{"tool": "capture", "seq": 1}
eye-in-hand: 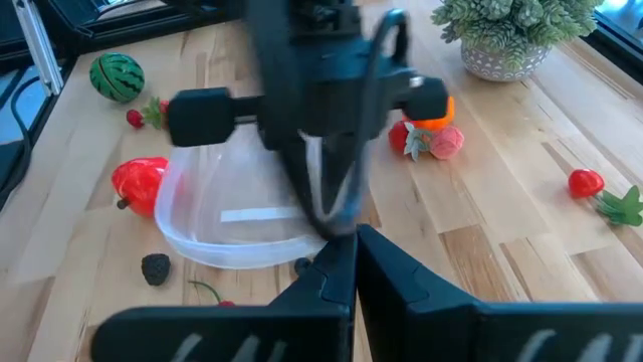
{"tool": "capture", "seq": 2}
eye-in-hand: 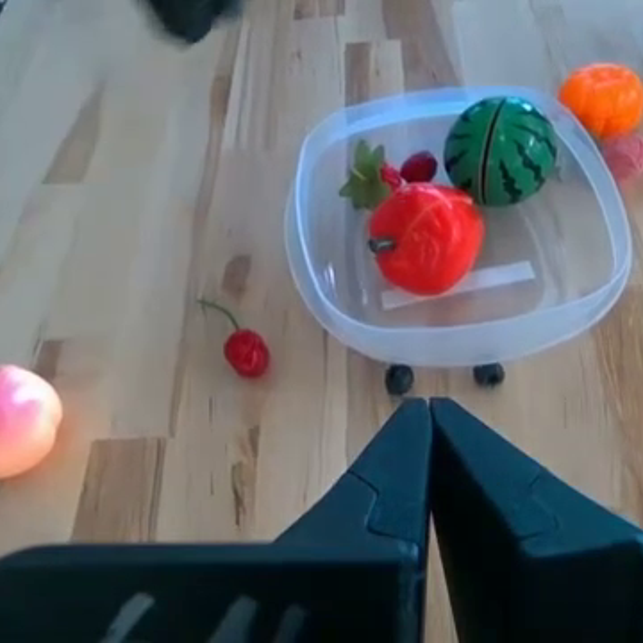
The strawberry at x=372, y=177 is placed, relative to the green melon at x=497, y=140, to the left in this shot.
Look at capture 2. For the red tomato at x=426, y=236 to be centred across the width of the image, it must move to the left.
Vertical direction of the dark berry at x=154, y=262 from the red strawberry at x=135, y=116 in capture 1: down
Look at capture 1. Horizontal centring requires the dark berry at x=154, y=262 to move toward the right.
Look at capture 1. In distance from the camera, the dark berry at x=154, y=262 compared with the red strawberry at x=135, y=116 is closer.
